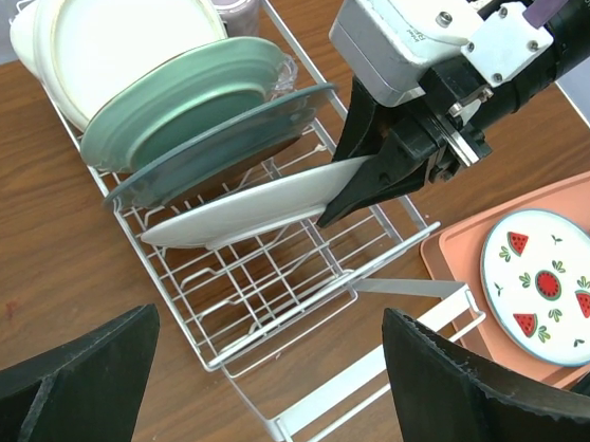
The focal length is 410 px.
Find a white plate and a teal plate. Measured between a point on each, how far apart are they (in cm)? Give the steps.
White plate: pixel (271, 205), depth ≈ 24.7 cm
Teal plate: pixel (222, 78), depth ≈ 30.4 cm
Difference across the image ≈ 10.7 cm
Depth difference = 30.4 - 24.7 = 5.7 cm
Total distance = √(difference across the image² + depth difference²) = √(10.7² + 5.7²) = 12.1 cm
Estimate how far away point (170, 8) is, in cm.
39.0
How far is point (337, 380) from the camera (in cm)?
23.6
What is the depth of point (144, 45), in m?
0.39
